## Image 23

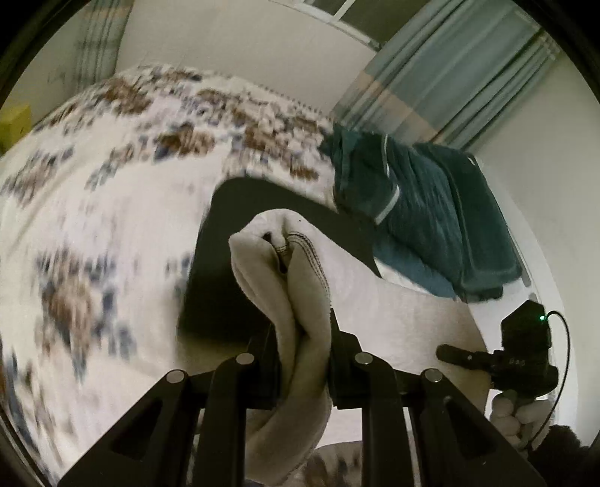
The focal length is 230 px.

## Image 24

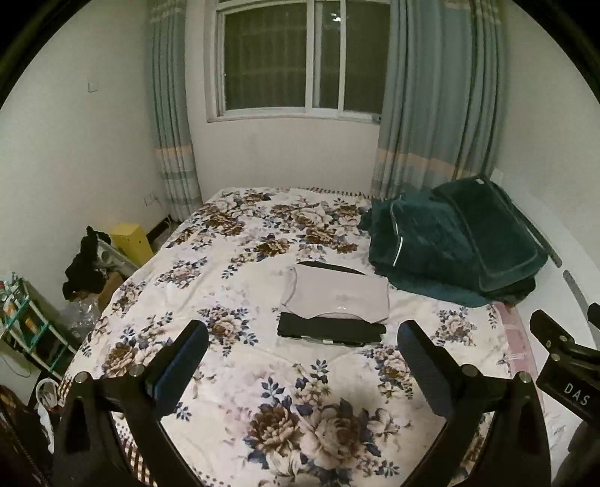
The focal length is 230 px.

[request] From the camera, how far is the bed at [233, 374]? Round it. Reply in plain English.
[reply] Looks like 22 inches.
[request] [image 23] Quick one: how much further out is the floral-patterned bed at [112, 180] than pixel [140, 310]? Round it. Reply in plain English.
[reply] Close to 2 inches.
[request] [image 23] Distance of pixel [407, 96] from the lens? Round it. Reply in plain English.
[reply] Roughly 36 inches from the viewpoint.
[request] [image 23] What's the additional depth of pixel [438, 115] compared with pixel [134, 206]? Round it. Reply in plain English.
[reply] Just about 25 inches.
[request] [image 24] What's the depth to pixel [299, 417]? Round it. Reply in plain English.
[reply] Maybe 19 inches.
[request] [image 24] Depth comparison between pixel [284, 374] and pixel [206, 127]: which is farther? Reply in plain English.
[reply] Pixel [206, 127] is the more distant one.
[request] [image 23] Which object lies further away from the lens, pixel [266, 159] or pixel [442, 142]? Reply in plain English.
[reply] Pixel [442, 142] sits farther back.
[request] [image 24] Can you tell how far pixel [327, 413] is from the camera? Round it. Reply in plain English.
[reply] That's 19 inches.
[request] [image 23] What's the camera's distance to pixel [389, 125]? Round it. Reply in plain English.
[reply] Approximately 43 inches.
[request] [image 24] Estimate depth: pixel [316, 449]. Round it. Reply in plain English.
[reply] That's 16 inches.
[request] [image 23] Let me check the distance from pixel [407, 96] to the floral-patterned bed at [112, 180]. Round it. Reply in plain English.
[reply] Estimated: 52 inches.
